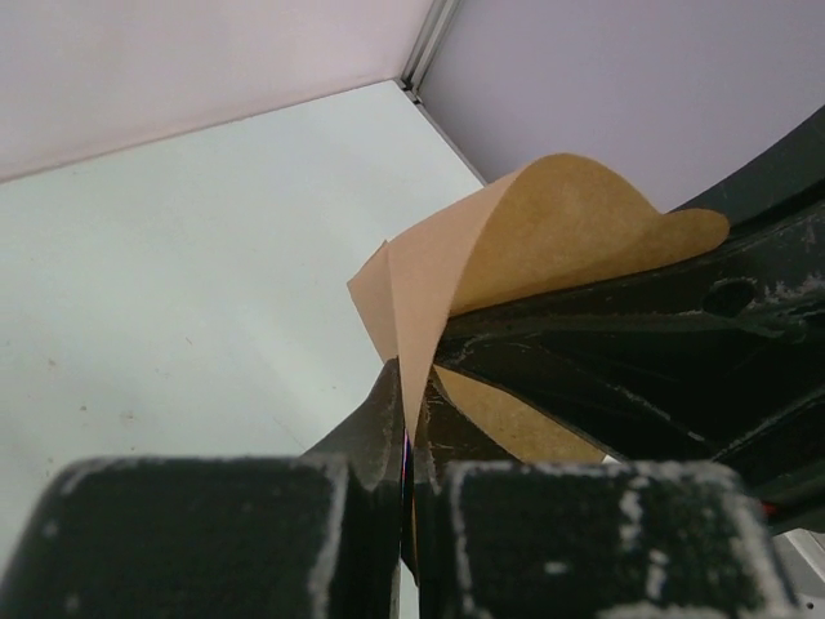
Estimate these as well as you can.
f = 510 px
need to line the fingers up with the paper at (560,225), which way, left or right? right
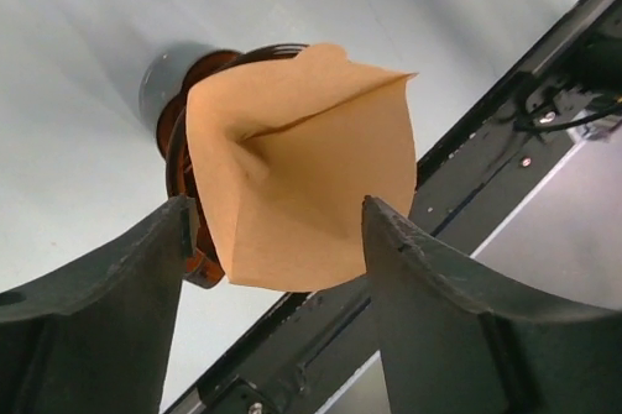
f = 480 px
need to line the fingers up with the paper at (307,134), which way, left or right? right
